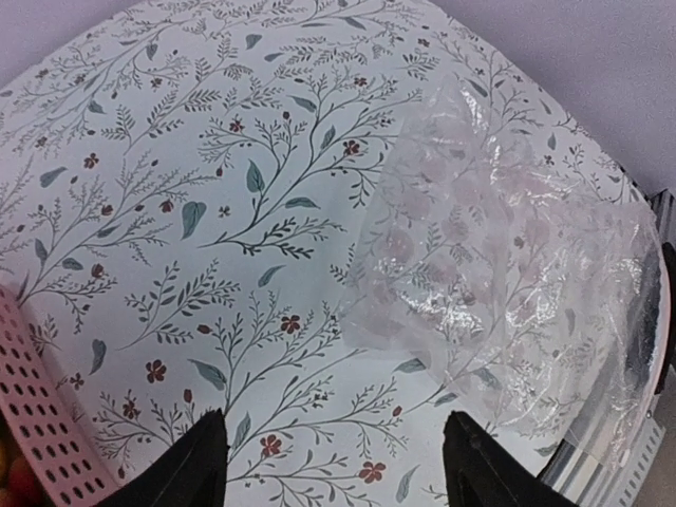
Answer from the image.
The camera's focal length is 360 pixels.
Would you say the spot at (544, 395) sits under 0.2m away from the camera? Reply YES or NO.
NO.
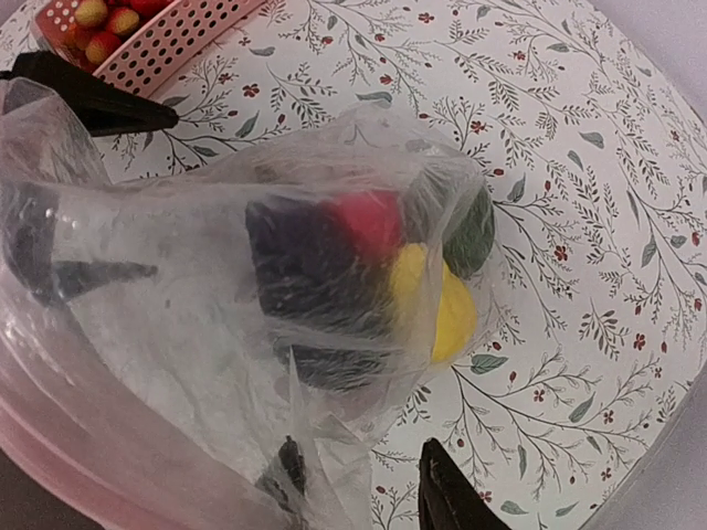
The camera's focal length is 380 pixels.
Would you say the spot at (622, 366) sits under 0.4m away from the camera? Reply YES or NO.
YES.
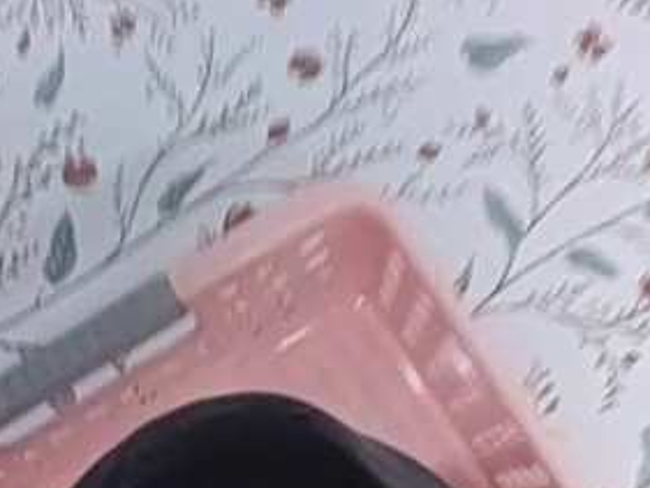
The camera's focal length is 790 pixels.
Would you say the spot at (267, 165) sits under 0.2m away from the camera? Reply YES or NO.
NO.
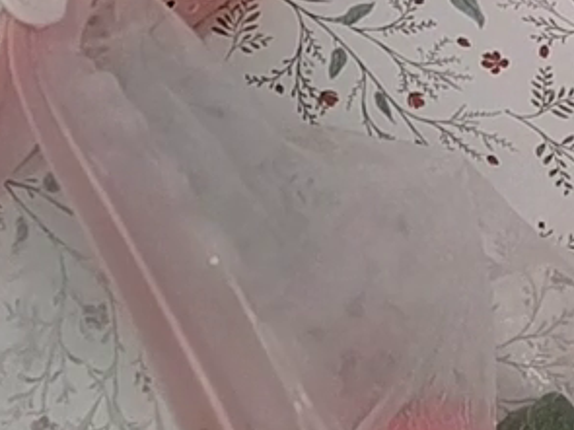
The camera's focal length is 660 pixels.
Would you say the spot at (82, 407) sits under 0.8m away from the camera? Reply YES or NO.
YES.
